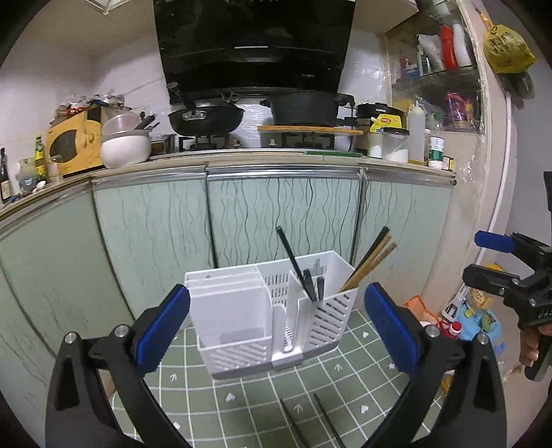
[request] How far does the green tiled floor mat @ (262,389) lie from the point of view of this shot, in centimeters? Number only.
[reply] 27.5
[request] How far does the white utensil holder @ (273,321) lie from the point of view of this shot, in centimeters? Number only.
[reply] 26.5
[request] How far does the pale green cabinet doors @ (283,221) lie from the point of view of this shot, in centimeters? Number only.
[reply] 62.2
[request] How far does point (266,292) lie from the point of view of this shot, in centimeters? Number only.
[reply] 25.6
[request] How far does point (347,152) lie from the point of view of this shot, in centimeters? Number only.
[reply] 63.8
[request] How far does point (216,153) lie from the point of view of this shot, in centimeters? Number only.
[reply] 61.2
